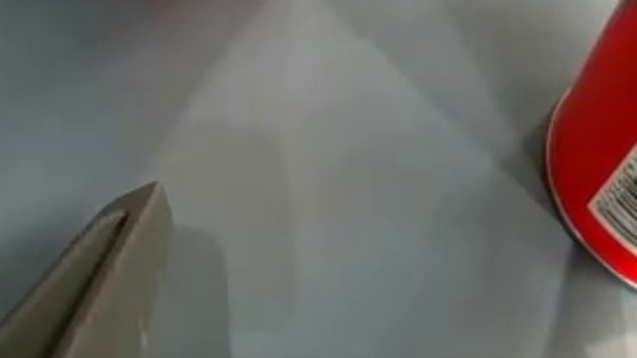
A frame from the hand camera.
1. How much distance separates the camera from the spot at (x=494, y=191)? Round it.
7 in from the camera.
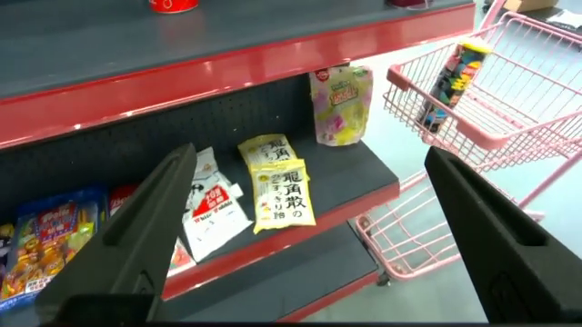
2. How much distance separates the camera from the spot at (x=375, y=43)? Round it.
15 in from the camera.
